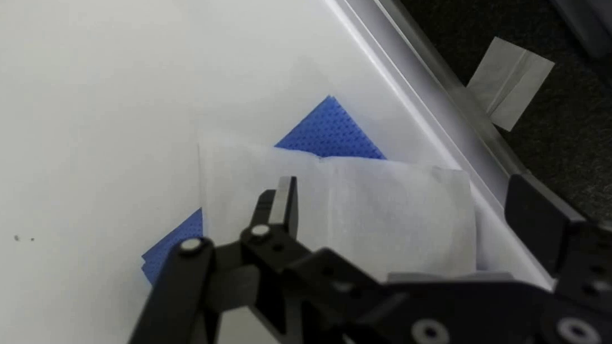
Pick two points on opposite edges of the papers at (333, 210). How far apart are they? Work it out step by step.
Actual size: about 15.6 cm
Endpoints: (201, 188), (476, 234)
Size in the image = sqrt((476 - 201)^2 + (234 - 188)^2) = 279 px
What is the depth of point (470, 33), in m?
0.984
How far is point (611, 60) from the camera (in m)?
0.828
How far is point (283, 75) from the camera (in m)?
0.203
